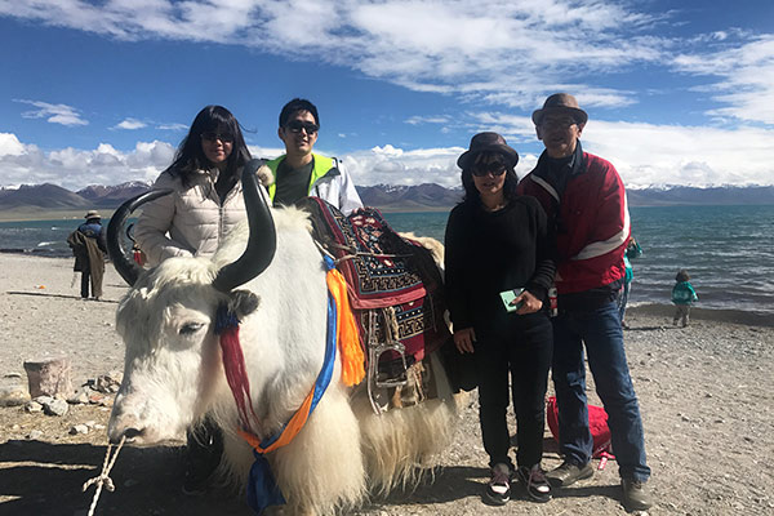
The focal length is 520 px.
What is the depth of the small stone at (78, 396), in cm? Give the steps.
Endpoints: (66, 400), (90, 400)
True span ≈ 17.6 cm
Apparent span = 90 - 66 = 24 px
Depth = focal length × true span / apparent span = 520 × 17.6 / 24 = 381.3 cm
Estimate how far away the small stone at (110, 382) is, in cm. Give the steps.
Endpoints: (94, 382), (121, 382)
True span ≈ 22.2 cm
Apparent span = 121 - 94 = 27 px
Depth = focal length × true span / apparent span = 520 × 22.2 / 27 = 427.6 cm
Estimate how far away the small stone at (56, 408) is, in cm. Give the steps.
Endpoints: (40, 404), (69, 406)
True span ≈ 21.1 cm
Apparent span = √((69 - 40)² + (406 - 404)²) = 29 px
Depth = focal length × true span / apparent span = 520 × 21.1 / 29 = 378.3 cm
